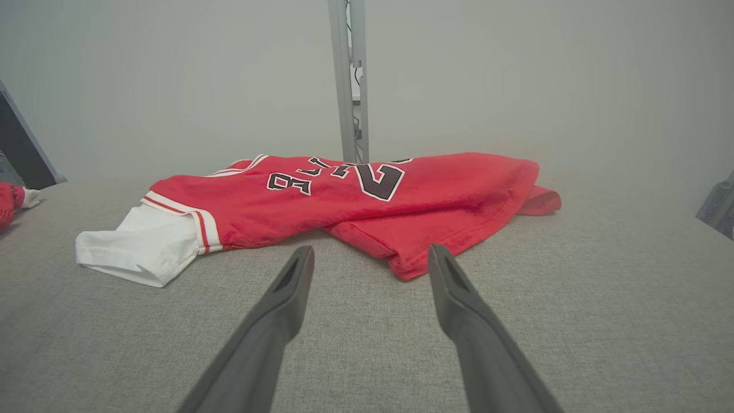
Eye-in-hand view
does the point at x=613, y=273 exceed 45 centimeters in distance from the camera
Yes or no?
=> No
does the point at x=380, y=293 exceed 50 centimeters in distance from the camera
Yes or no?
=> No
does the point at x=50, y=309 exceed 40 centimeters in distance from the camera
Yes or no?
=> No
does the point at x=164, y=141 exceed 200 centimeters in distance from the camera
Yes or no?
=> No
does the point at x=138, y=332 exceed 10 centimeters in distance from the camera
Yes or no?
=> Yes
